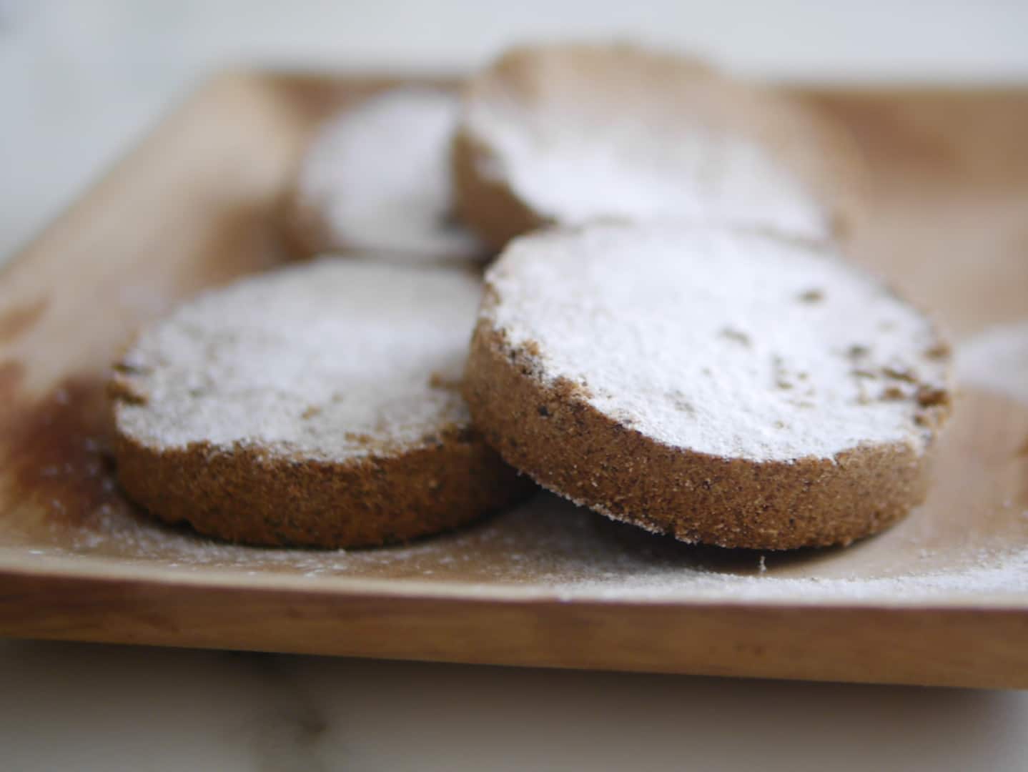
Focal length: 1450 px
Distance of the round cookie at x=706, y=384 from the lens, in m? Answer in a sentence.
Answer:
Seen from the camera, the round cookie at x=706, y=384 lies at a depth of 0.185 meters.
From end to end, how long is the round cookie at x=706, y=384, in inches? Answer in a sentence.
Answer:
The true length of the round cookie at x=706, y=384, not its pixel size, is 2.4 inches.
